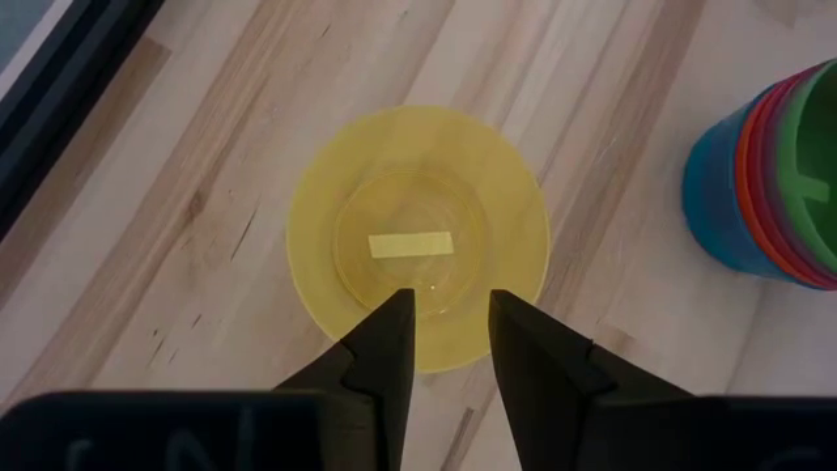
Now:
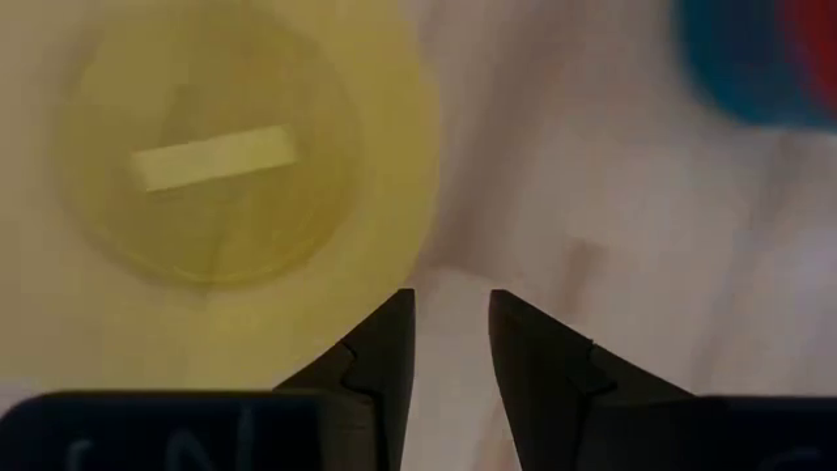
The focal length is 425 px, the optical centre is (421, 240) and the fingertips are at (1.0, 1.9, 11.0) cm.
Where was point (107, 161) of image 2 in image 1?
[355, 238]
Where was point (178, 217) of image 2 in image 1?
[384, 275]
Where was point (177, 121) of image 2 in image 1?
[394, 222]
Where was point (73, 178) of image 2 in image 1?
[336, 244]
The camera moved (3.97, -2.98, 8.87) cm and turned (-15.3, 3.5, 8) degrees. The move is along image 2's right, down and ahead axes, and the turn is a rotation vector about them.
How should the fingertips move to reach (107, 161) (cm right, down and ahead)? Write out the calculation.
Same point in image 1: (355, 238)
Lens distortion: small
Without the rotation = (355, 238) rotated by (15.3, -3.5, -8) degrees = (317, 133)
Shift in x = 317 - 107 = 210 px
Pixels from centre = 317 - 421 = -104 px
Depth = (focal length * move right - pixels from centre * move ahead) / shift = (425 * 3.97 - (-104) * 8.87) / 210 = (1687.25 - (-922.48)) / 210 = 2609.73 / 210 = 12.4 cm
Right of the camera = (x - centre x) * depth / focal length = (107 - 421) * 12.4 / 425 = -9.2 cm
Down from the camera = (y - centre y) * depth / focal length = (161 - 240) * 12.4 / 425 = -2.3 cm
Offset = (right, down, depth) - fingertips = (-9.2, -2.3, 12.4) - (1.0, 1.9, 11.0) = (-10.2, -4.2, 1.4) cm
Between the fingers? no
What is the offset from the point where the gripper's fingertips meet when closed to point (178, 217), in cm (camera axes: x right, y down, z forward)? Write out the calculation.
Same point in image 1: (384, 275)
Lens distortion: small
Without the rotation = (384, 275) rotated by (15.3, -3.5, -8) degrees = (354, 168)
Shift in x = 354 - 178 = 176 px
Pixels from centre = 354 - 421 = -67 px
Depth = (focal length * move right - pixels from centre * move ahead) / shift = (425 * 3.97 - (-67) * 8.87) / 176 = (1687.25 - (-594.29)) / 176 = 2281.54 / 176 = 13.0 cm
Right of the camera = (x - centre x) * depth / focal length = (178 - 421) * 13.0 / 425 = -7.4 cm
Down from the camera = (y - centre y) * depth / focal length = (217 - 240) * 13.0 / 425 = -0.7 cm
Offset = (right, down, depth) - fingertips = (-7.4, -0.7, 13.0) - (1.0, 1.9, 11.0) = (-8.4, -2.6, 2.0) cm
Between the fingers? no
